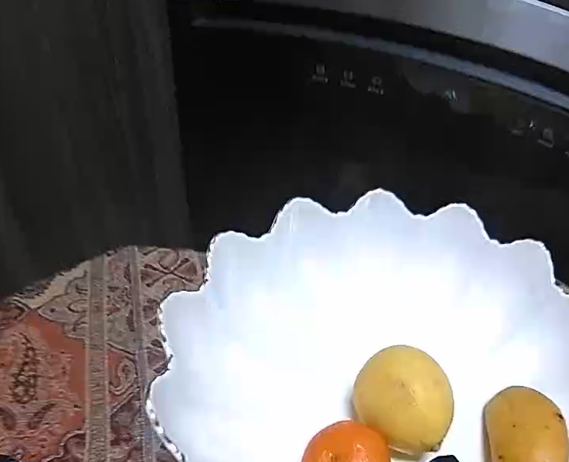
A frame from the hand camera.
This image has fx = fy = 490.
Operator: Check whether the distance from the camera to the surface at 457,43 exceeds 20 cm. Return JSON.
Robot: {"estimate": true}
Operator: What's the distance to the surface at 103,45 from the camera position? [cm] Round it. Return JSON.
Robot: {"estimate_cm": 48}
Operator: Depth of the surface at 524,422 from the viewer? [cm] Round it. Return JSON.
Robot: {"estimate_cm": 24}
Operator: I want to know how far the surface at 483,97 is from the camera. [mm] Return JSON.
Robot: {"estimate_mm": 400}
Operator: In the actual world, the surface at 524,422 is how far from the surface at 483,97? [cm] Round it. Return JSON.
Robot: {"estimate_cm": 28}
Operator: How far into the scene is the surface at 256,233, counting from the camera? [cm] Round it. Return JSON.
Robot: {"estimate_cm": 62}
